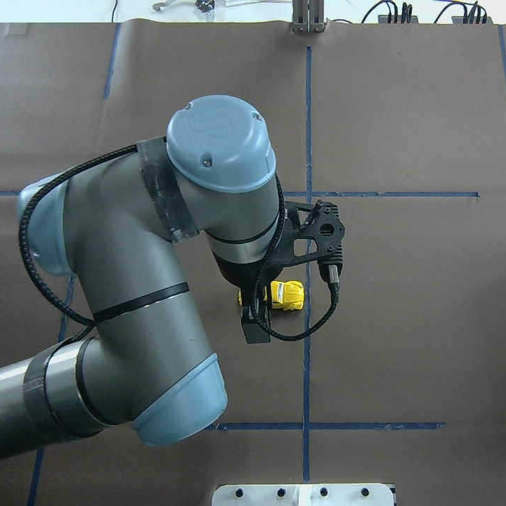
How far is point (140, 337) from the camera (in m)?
0.357
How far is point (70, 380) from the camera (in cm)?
37.0
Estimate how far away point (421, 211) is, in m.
0.890
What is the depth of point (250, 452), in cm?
74.1
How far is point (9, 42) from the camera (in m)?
1.021
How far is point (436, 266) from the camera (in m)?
0.852
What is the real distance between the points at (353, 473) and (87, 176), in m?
0.581
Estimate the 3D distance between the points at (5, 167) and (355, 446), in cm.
79.7
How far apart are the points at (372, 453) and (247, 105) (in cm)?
57.2
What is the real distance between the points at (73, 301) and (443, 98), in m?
0.780
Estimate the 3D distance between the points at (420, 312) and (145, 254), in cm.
55.4
